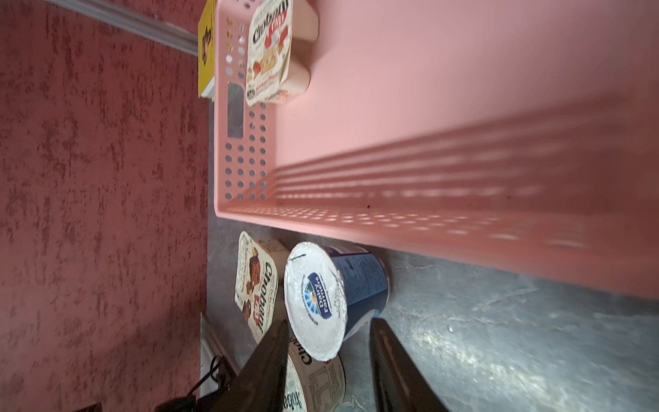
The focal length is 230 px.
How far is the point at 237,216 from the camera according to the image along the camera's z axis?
224 mm

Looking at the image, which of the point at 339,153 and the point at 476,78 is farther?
the point at 339,153

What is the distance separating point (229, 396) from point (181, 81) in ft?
2.591

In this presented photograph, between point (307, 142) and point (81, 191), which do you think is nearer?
point (307, 142)

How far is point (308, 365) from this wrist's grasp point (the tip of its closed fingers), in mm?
140

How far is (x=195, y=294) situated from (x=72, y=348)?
10.04 inches

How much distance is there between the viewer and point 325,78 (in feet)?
0.818

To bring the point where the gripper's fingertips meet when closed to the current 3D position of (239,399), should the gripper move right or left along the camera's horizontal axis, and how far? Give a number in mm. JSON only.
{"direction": "left", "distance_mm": 23}

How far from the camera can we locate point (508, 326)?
13.0cm

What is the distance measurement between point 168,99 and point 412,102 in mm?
703

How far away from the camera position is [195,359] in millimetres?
687

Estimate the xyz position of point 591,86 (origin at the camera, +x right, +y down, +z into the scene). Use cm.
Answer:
(12.2, -4.9, 10.5)

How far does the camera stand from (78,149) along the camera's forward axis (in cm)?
52.2

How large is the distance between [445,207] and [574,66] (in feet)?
0.284

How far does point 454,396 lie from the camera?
0.151 metres

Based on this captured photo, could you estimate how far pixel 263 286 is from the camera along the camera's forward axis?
274 mm

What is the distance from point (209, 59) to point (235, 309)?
19.52 inches

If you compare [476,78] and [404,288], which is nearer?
[476,78]

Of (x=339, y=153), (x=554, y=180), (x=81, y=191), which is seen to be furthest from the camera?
(x=81, y=191)

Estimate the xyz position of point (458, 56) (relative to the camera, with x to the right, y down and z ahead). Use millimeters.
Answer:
(86, -87, 149)

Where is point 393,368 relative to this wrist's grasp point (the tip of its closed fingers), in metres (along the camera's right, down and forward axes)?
(0.020, -0.004, -0.027)

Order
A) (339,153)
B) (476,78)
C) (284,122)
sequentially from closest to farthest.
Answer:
(476,78) → (339,153) → (284,122)

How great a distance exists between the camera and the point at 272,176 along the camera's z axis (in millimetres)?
328

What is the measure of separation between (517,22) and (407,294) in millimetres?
171

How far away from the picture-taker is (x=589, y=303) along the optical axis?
0.107 m

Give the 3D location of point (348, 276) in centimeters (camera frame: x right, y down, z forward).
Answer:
(1.5, 4.6, 15.0)

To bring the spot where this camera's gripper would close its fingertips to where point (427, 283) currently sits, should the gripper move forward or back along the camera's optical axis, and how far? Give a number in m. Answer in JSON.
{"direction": "forward", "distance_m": 0.070}
